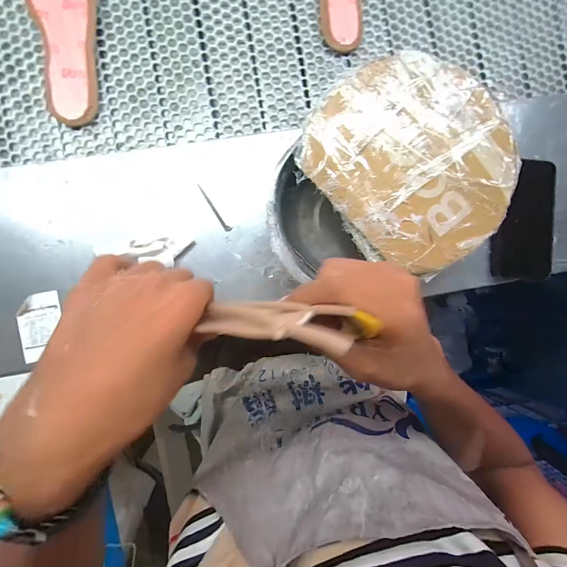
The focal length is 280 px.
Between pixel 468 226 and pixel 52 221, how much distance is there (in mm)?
478

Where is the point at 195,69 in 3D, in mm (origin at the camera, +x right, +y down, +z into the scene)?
(-119, -289, 372)

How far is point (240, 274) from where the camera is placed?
351 millimetres

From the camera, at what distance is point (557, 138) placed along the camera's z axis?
1.247 feet

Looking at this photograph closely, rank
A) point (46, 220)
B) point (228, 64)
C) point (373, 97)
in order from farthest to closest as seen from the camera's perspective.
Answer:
point (228, 64)
point (46, 220)
point (373, 97)

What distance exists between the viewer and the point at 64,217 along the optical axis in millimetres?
335

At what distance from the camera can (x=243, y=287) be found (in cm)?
35.1

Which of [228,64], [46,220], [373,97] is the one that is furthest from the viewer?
[228,64]

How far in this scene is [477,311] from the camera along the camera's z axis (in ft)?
3.763

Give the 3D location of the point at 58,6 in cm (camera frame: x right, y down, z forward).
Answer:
(-28.2, -34.8, 34.6)

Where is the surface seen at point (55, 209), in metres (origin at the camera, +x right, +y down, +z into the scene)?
(-0.277, -0.090, 0.335)

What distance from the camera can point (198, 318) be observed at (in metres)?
0.180

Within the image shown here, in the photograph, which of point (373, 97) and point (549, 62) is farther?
point (549, 62)

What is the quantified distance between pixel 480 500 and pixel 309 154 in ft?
1.098

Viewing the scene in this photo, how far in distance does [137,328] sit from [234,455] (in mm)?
260

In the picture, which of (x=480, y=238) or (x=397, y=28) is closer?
(x=480, y=238)

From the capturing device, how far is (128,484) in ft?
3.318

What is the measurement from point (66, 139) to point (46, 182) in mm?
73

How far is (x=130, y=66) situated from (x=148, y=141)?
0.101 m

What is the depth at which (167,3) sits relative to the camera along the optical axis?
368 millimetres

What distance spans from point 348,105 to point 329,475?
0.356 metres

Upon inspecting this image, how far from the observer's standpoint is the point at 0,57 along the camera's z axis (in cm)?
35.6

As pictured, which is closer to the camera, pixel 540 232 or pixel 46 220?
pixel 46 220
